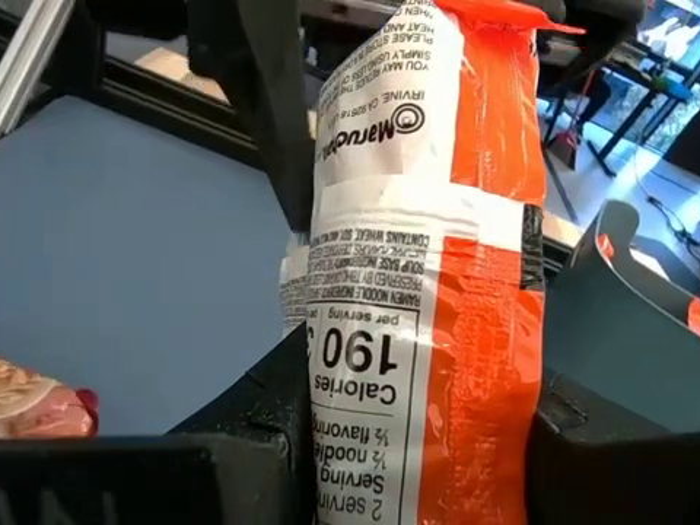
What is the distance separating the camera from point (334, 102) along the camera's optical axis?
85 millimetres

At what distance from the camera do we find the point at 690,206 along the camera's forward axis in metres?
3.87

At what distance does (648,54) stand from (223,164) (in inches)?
169.88

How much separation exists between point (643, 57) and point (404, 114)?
14.841ft

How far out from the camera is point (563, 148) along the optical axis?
3727mm

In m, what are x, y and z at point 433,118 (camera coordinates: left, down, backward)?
(-0.013, -0.022, -0.072)

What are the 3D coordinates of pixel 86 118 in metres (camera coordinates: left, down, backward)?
(0.234, -0.128, -0.422)

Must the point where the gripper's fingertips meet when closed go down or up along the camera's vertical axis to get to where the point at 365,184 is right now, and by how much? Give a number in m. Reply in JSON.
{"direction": "up", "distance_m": 0.030}

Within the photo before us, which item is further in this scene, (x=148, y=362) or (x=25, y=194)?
(x=25, y=194)

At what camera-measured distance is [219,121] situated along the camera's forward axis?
1.565ft

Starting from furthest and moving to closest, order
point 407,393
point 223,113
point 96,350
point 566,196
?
point 566,196
point 223,113
point 96,350
point 407,393

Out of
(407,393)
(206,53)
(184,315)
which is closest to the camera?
(407,393)

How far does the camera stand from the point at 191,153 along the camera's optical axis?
0.45m

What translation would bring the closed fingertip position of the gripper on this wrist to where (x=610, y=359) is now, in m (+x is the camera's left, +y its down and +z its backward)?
(-0.177, 0.052, -0.232)

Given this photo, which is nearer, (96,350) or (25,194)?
(96,350)

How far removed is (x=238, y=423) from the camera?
61 mm

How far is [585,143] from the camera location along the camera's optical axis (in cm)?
411.6

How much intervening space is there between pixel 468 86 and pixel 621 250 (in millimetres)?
455

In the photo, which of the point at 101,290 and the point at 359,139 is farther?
the point at 101,290

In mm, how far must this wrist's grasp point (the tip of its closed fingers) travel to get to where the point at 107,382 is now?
210

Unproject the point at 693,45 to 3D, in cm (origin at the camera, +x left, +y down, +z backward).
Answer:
(-265.6, -167.4, -360.1)

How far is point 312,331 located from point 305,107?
0.249 feet

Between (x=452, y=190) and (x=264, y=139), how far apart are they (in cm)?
8.0

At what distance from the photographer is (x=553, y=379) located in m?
0.07

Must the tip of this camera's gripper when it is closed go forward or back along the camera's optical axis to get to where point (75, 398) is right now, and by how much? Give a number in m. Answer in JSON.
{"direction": "forward", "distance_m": 0.104}

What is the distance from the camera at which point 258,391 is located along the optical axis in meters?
0.07

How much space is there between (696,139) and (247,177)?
4.71m
